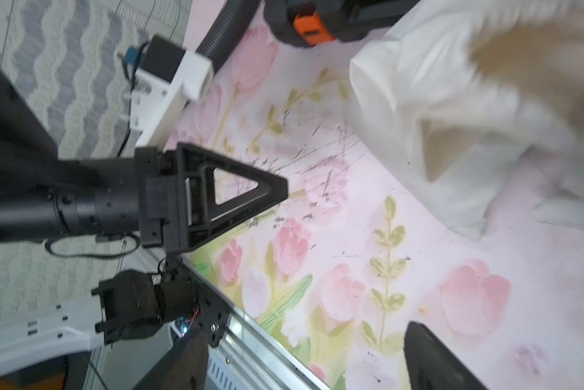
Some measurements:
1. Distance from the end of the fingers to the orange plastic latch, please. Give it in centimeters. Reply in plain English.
I estimate 33.0 centimetres.
